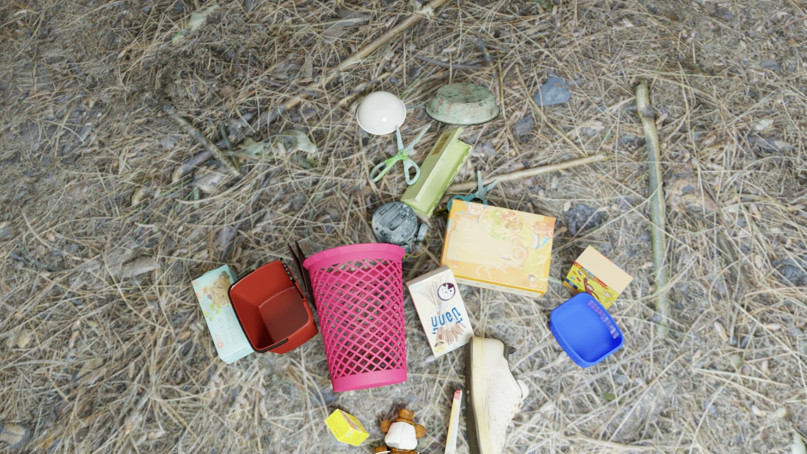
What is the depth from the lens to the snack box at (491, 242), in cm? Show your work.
Edges: (444, 238), (550, 258)
Physical size parallel to the image plane ≈ 20.2 cm
Size in pixels = √((550 − 444)² + (258 − 238)²) = 108 px
Focal length ≈ 580 px
Depth = focal length × physical size ÷ size in pixels = 580 × 20.2 ÷ 108 = 108.5 cm
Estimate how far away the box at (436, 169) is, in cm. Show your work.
Edges: (463, 130), (413, 209)
Physical size parallel to the image plane ≈ 19.2 cm
Size in pixels = √((463 − 413)² + (209 − 130)²) = 93 px
Depth = focal length × physical size ÷ size in pixels = 580 × 19.2 ÷ 93 = 119.7 cm
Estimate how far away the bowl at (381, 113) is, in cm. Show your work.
Edges: (356, 112), (406, 112)
Physical size parallel to the image plane ≈ 11.0 cm
Size in pixels = 406 − 356 = 50 px
Depth = focal length × physical size ÷ size in pixels = 580 × 11.0 ÷ 50 = 127.6 cm
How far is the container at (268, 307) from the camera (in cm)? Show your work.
Edges: (252, 271), (292, 349)
Physical size parallel to the image plane ≈ 15.4 cm
Size in pixels = √((292 − 252)² + (349 − 271)²) = 88 px
Depth = focal length × physical size ÷ size in pixels = 580 × 15.4 ÷ 88 = 101.5 cm
